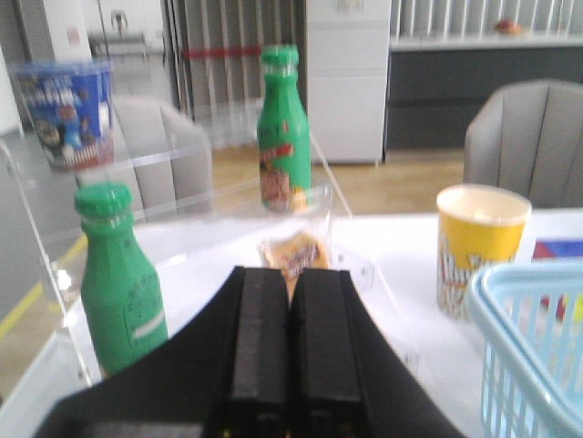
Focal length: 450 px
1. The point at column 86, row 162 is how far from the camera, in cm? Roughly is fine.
46 centimetres from the camera.
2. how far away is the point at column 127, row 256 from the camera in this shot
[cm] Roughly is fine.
37 centimetres.
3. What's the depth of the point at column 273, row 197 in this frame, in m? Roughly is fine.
Maybe 0.54 metres.
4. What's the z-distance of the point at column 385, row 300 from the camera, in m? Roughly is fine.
That's 0.71 metres.
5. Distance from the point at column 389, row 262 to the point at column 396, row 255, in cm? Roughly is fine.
Somewhere around 3 centimetres.
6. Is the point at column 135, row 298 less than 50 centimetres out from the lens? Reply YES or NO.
YES
